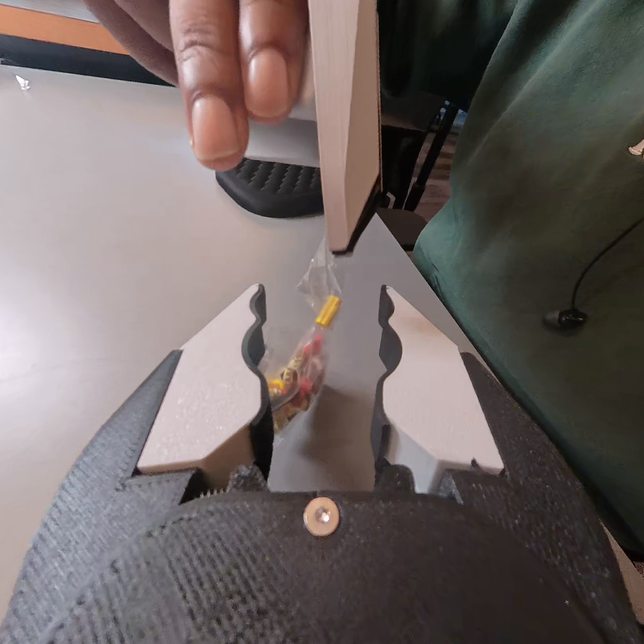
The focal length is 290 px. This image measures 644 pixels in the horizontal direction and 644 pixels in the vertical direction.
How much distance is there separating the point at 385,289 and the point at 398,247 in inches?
8.51

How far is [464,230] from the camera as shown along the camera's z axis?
260mm

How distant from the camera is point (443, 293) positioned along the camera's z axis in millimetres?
286

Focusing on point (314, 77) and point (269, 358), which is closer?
point (314, 77)

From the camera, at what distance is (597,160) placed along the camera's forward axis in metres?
0.181

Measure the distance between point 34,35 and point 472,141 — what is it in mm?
607

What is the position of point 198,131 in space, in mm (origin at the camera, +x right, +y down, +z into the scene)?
(-33, -51, 77)

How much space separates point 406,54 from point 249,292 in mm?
312

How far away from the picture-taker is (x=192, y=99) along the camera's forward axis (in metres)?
0.076

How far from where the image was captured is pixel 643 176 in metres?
0.164

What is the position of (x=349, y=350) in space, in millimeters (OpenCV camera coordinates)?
(21, 21, 224)

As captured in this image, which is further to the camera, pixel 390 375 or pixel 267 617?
pixel 390 375

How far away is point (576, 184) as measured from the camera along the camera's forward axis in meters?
0.189

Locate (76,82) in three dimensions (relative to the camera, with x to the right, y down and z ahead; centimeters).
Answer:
(-36.1, -35.2, 42.5)

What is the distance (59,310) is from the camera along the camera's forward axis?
0.198 metres

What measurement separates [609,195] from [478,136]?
12.9 cm

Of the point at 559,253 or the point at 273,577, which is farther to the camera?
the point at 559,253

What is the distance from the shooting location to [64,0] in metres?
0.460

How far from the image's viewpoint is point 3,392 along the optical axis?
161 mm

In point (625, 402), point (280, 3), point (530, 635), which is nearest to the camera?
point (530, 635)

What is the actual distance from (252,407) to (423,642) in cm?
5.1

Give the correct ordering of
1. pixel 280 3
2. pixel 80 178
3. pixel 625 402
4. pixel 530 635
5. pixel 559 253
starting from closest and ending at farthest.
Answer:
pixel 530 635, pixel 280 3, pixel 625 402, pixel 559 253, pixel 80 178

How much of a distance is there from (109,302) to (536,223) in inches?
12.11
